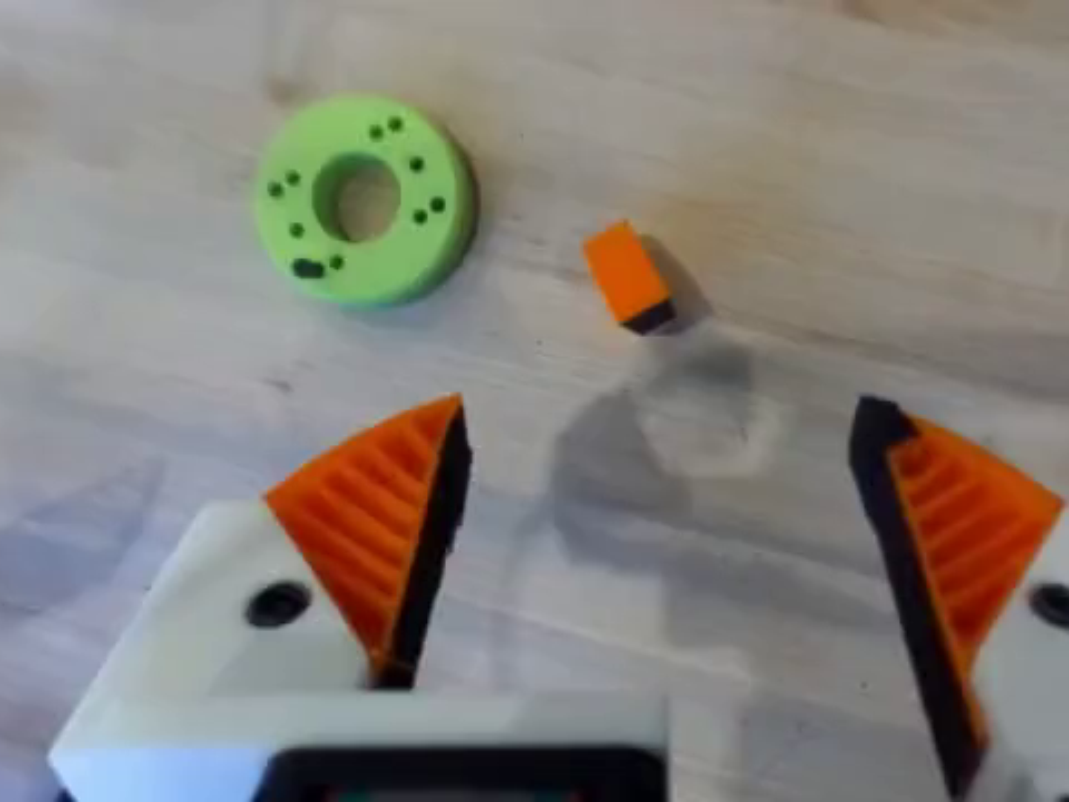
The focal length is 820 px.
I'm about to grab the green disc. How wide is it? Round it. 4 inches
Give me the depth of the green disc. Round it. 13 inches
